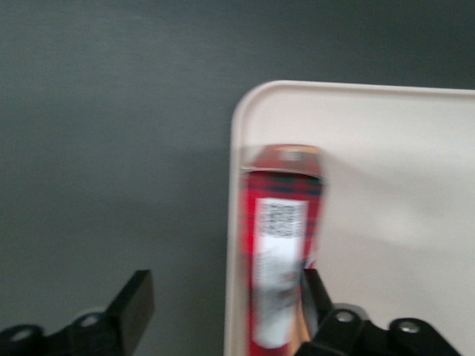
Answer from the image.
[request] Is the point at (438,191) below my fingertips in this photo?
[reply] No.
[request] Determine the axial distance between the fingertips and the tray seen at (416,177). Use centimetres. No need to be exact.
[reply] 9 cm.
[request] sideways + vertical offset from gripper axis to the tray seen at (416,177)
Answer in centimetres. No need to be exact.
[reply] 14 cm right / 3 cm up.
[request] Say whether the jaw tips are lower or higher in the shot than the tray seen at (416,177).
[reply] Lower.
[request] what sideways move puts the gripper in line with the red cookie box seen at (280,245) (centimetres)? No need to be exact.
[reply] 3 cm right.
